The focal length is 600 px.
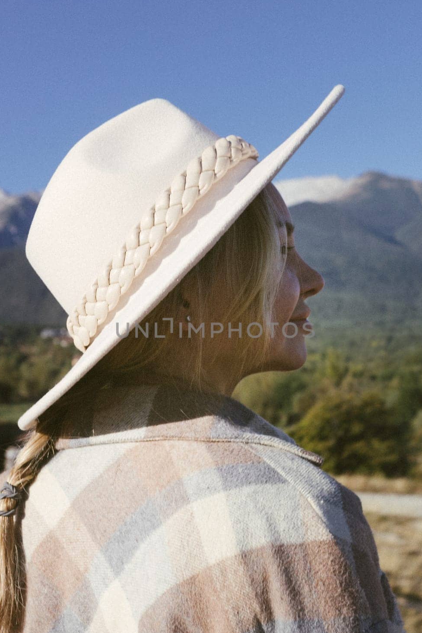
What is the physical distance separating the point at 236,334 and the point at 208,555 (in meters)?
0.40

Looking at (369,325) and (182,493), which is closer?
(182,493)

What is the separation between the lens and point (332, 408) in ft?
24.6

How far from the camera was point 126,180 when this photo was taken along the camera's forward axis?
1.01m

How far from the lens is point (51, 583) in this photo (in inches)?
37.1

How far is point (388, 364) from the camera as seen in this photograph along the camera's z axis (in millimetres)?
9491

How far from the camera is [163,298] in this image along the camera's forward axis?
97 cm

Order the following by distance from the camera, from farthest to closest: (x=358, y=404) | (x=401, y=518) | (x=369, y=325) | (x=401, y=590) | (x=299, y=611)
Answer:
(x=369, y=325) → (x=358, y=404) → (x=401, y=518) → (x=401, y=590) → (x=299, y=611)

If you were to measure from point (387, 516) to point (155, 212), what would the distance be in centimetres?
564

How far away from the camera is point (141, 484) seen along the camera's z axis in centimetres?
85

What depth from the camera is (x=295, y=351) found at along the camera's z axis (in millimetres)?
1180

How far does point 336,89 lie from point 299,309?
0.43 metres

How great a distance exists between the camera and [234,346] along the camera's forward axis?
1.07 metres

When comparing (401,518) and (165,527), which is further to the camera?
(401,518)

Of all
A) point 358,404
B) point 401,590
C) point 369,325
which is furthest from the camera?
point 369,325

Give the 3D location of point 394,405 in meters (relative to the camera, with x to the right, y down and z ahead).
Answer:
(2.53, 1.22, 8.25)

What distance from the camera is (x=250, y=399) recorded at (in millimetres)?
8126

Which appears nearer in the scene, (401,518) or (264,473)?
(264,473)

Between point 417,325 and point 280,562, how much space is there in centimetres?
1154

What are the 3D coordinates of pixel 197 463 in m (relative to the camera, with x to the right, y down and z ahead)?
(-0.02, 0.20, 0.82)

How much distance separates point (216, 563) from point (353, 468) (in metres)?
7.11

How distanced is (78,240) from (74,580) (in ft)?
1.82

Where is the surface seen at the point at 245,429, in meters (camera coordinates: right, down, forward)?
(0.05, 0.17, 0.89)
